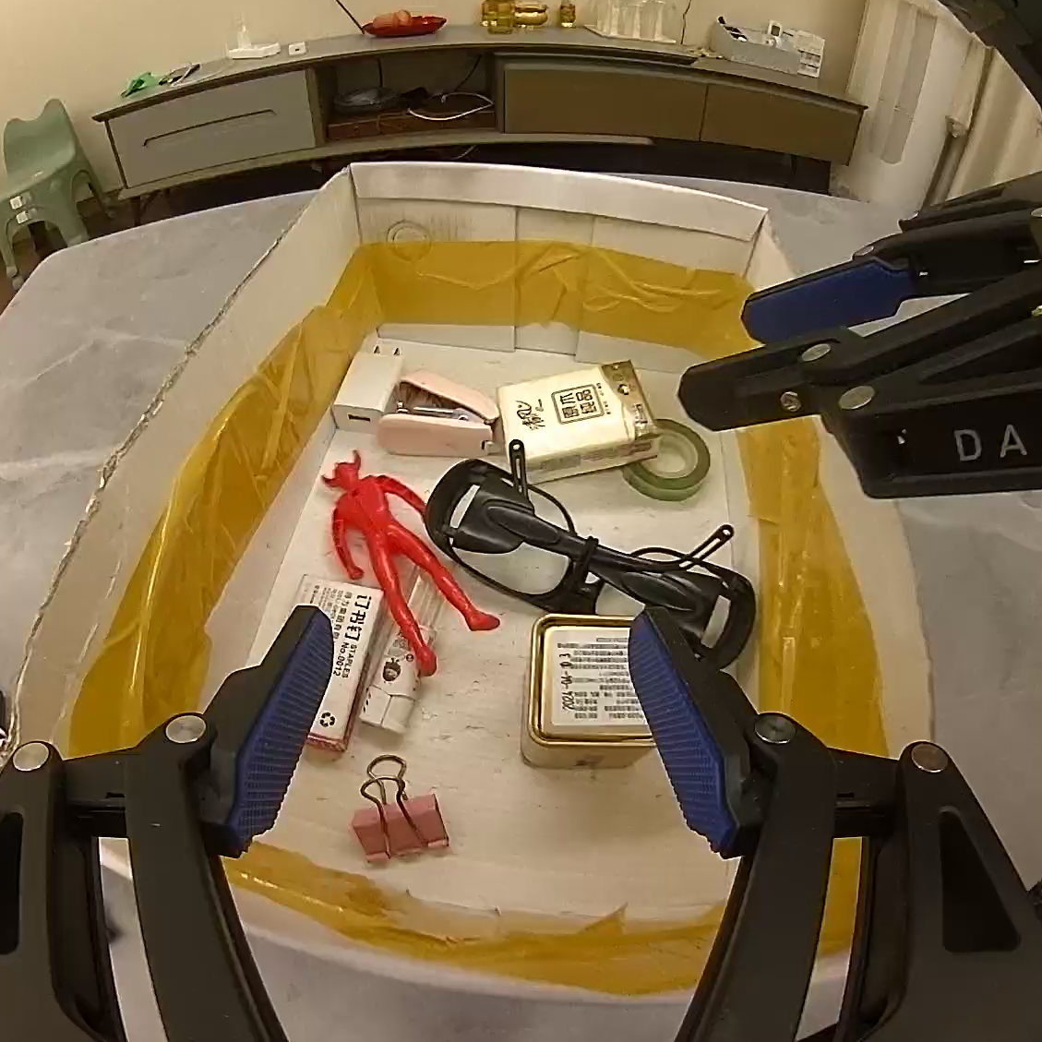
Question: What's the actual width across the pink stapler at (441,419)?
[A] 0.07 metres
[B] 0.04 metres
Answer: [B]

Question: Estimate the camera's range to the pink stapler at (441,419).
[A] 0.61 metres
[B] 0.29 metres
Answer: [B]

